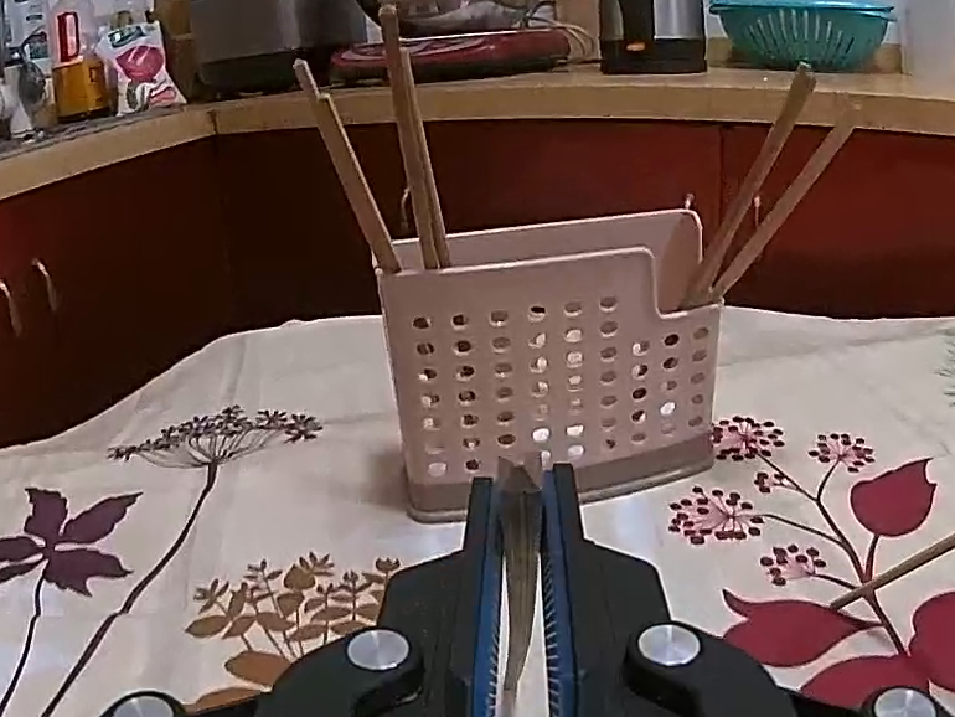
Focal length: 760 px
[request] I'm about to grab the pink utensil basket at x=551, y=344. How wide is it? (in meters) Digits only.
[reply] 0.18
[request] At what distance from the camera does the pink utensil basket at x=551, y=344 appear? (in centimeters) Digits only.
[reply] 39
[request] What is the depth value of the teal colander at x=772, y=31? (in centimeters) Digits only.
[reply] 102
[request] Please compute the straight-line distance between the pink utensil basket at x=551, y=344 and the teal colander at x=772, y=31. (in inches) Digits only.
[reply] 33
